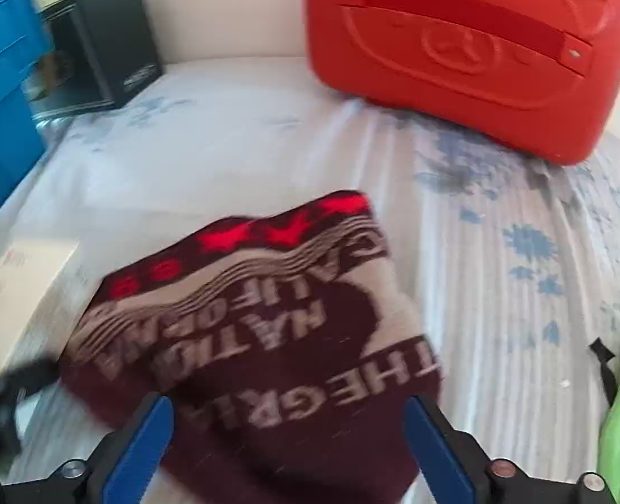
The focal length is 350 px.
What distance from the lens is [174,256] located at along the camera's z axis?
0.602ft

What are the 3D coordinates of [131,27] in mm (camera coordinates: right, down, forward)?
(-221, -305, 343)

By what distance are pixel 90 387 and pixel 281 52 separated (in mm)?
457

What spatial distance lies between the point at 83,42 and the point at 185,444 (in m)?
0.434

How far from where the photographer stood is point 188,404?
5.19 inches

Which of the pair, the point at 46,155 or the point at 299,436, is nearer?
the point at 299,436

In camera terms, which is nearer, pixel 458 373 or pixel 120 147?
pixel 458 373

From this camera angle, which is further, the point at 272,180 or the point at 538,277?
the point at 272,180

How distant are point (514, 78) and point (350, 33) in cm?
13.7

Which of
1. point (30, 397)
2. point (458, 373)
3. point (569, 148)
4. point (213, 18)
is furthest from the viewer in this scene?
point (213, 18)

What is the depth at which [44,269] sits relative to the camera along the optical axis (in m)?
0.144

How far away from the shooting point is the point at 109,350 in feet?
0.480

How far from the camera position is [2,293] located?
13.8 centimetres

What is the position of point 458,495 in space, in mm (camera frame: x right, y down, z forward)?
(37, 55, 62)

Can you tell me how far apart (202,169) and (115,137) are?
0.149 metres

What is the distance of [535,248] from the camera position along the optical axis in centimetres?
20.8

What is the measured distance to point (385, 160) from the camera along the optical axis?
264 mm

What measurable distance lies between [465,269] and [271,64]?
1.176 feet

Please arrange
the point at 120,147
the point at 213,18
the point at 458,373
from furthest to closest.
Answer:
the point at 213,18 → the point at 120,147 → the point at 458,373

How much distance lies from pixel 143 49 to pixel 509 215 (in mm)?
469

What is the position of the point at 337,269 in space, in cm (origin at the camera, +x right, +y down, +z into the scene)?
(1.3, 0.8, 16.7)

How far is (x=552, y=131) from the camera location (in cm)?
22.8

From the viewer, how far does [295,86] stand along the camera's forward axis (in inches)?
13.98
